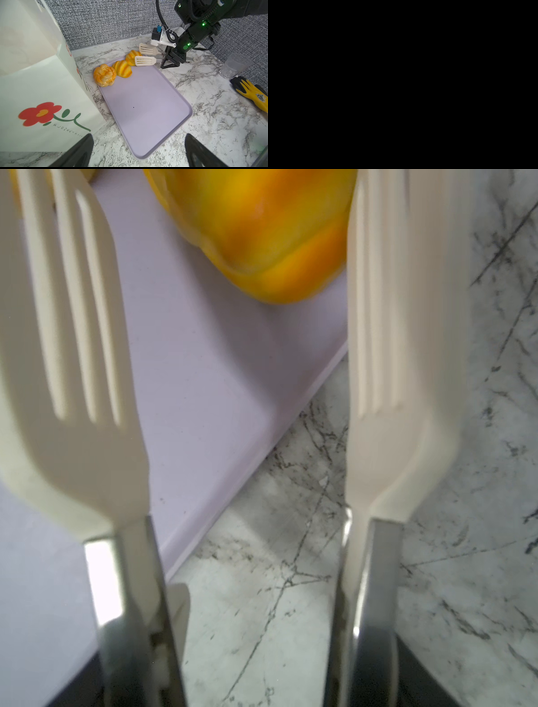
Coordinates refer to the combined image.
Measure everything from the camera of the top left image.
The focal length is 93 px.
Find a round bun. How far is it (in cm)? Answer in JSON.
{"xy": [104, 75], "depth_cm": 34.7}
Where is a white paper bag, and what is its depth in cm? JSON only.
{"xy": [36, 86], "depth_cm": 9.4}
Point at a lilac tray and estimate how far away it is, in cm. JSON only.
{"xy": [145, 108], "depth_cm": 34.3}
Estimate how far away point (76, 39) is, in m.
0.471
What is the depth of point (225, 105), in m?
0.389
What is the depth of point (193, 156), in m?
0.077
